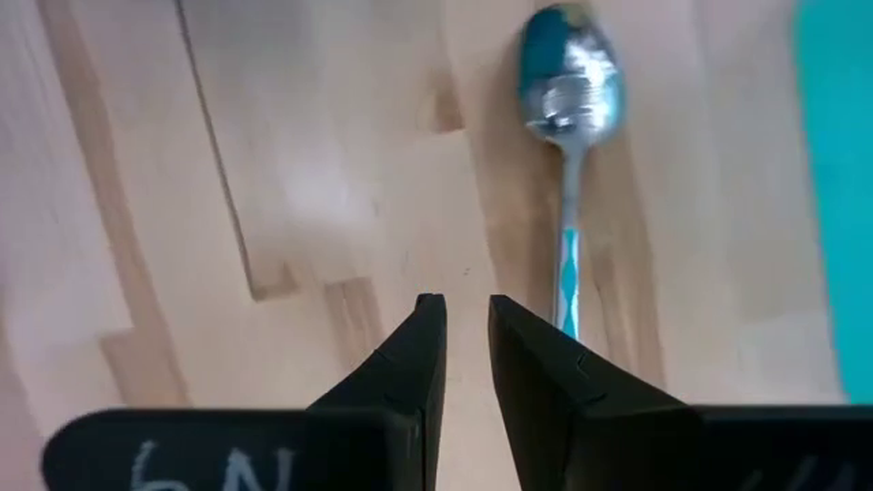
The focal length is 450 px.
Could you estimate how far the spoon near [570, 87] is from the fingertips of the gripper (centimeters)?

around 8.8 cm

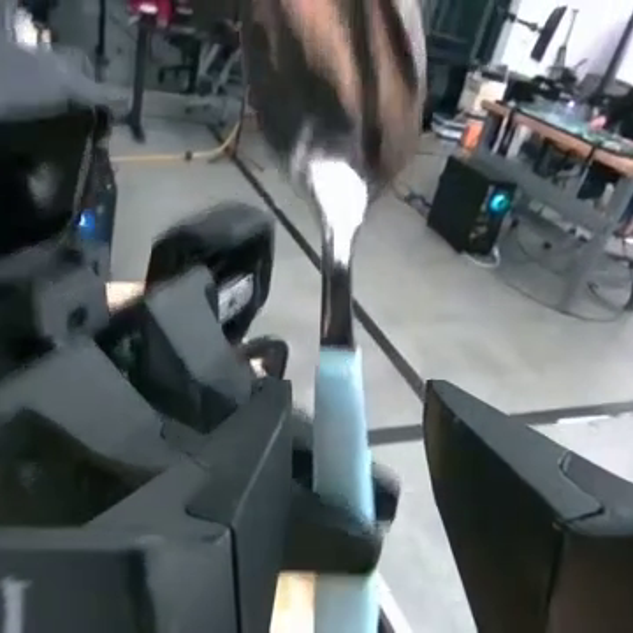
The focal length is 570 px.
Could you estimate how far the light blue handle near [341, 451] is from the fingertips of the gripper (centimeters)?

around 1.1 cm

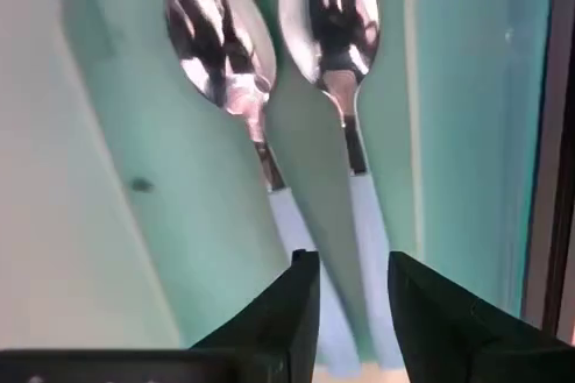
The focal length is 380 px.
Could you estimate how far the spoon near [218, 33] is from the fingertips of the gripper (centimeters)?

around 8.2 cm

